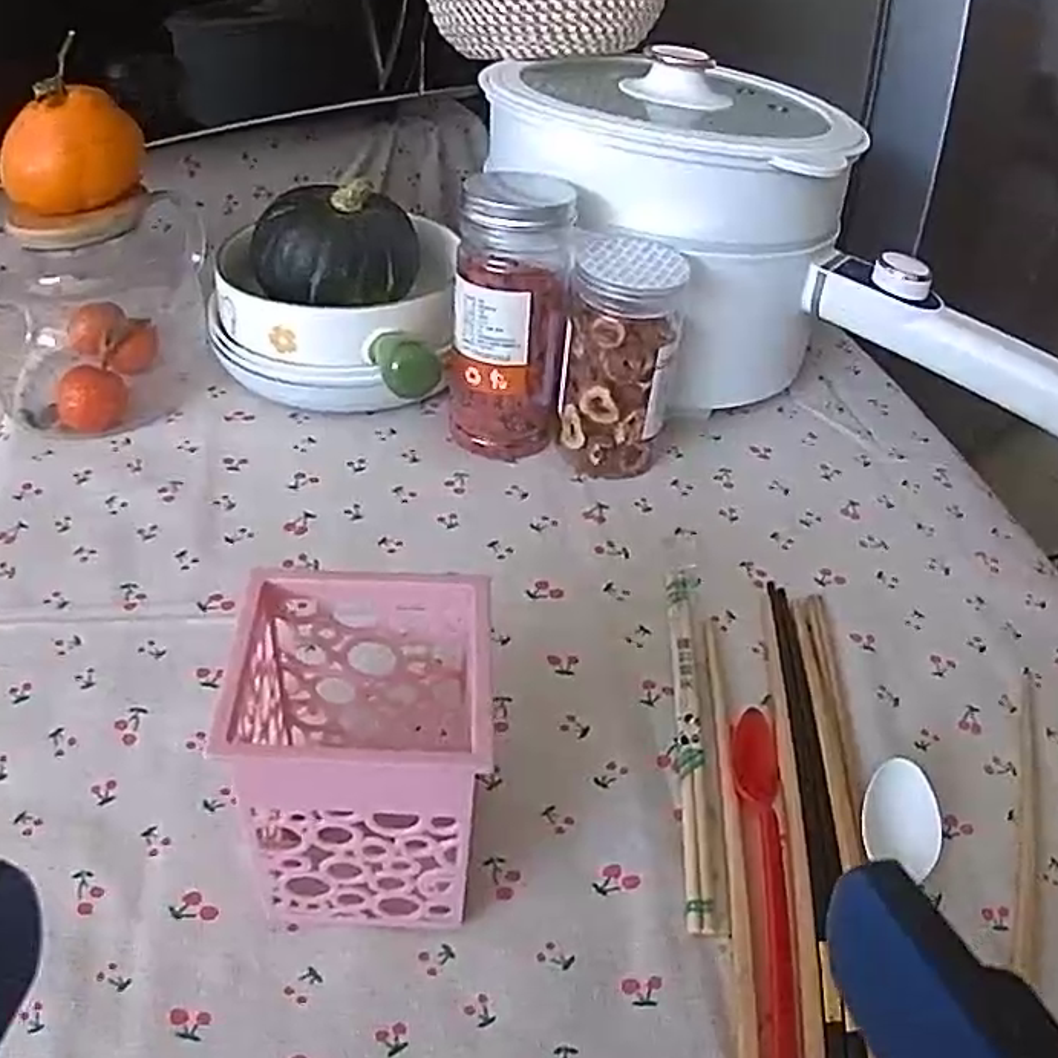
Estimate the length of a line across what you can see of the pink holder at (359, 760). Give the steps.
True size ≈ 11.8 cm
Edge pixels: (347, 926), (353, 574)
Size in the image = √((353 - 347)² + (926 - 574)²) = 352 px
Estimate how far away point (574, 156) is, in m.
0.444
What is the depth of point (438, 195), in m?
0.764
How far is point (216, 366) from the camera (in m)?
0.569
